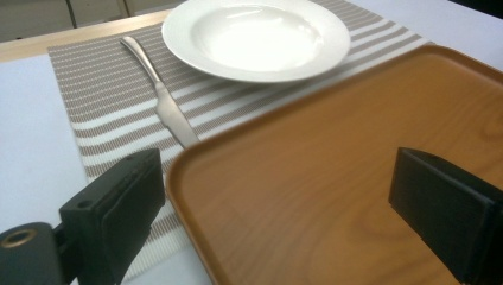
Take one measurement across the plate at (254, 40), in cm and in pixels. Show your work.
Real size ≈ 19.8 cm
Opposite edges: (164, 41), (349, 41)
Size in pixels = 349 - 164 = 185 px
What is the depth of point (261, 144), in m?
0.22
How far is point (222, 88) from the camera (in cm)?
27.1
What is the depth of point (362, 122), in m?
0.24
